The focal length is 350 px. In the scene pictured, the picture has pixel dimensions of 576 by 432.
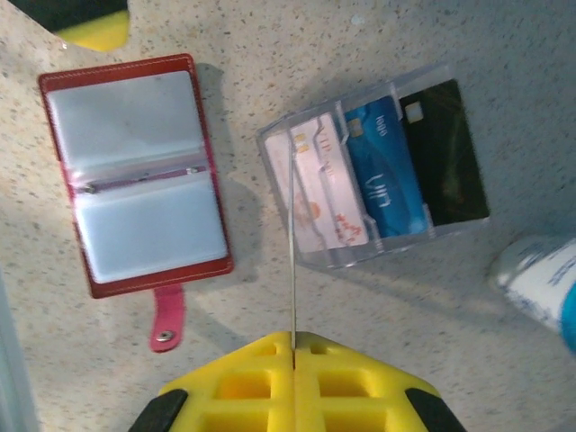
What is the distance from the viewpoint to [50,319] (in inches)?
10.03

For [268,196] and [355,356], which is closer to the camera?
[355,356]

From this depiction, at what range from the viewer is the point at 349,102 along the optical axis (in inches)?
9.37

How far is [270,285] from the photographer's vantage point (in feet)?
0.885

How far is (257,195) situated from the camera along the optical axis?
10.32 inches

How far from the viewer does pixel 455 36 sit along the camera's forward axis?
26.5cm

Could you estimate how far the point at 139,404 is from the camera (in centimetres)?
26.8

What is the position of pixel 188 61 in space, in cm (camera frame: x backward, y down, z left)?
(-24.2, -10.9, 7.0)

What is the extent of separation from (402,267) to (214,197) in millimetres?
156

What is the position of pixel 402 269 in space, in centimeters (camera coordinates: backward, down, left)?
(-28.0, 4.0, -9.0)

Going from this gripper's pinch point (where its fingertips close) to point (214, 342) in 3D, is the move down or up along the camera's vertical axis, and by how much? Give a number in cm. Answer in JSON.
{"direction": "down", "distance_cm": 6.0}

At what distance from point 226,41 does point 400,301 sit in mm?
237

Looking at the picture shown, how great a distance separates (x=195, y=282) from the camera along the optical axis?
10.38 inches

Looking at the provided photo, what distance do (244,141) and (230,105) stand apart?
2.7 cm

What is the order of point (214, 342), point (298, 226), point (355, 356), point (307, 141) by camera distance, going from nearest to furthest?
point (355, 356), point (307, 141), point (298, 226), point (214, 342)

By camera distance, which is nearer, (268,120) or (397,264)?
(268,120)

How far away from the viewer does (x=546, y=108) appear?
278 mm

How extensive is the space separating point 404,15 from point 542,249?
198 millimetres

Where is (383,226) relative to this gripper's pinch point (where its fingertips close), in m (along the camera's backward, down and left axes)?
(-0.131, -0.030, -0.059)

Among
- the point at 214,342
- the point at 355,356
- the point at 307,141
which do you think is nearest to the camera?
the point at 355,356

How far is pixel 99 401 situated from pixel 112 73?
240mm

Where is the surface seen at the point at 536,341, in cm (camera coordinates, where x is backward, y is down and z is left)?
(-29.8, 10.4, -21.2)

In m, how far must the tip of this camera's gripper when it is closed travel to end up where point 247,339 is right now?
0.191

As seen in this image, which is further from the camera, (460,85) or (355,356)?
(460,85)

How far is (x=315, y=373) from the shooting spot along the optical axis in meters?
0.068

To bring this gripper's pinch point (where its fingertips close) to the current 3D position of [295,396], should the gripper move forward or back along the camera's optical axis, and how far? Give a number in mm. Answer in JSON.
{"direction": "back", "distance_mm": 33}

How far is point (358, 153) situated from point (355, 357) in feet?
0.560
